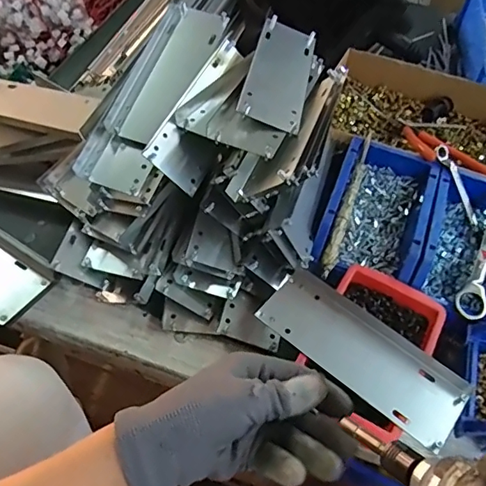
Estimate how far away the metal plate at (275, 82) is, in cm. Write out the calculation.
Opposite edges: (295, 29), (264, 124)
True size ~ 10.3 cm
Size in the image = sqrt((295 - 264)**2 + (124 - 29)**2) = 100 px
Focal length ~ 490 px
Depth = focal length * true size / size in the image = 490 * 10.3 / 100 = 50.5 cm
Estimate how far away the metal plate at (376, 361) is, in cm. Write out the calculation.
Opposite edges: (276, 290), (455, 424)
True size ~ 19.4 cm
Size in the image = sqrt((455 - 276)**2 + (424 - 290)**2) = 224 px
Depth = focal length * true size / size in the image = 490 * 19.4 / 224 = 42.4 cm
